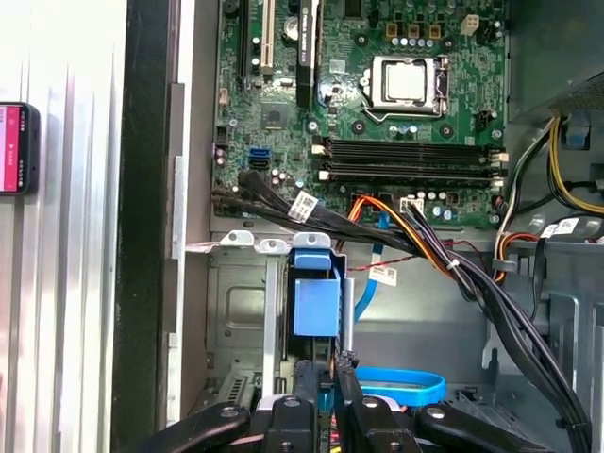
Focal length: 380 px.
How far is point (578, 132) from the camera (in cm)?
32.7
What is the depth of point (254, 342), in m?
0.323
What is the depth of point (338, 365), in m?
0.160
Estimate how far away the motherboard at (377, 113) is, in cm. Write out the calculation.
True span ≈ 24.4 cm
Endpoints: (216, 113), (504, 113)
Span in pixels = 504 − 216 = 288 px
Depth = focal length × true span / span in pixels = 380 × 24.4 / 288 = 32.2 cm
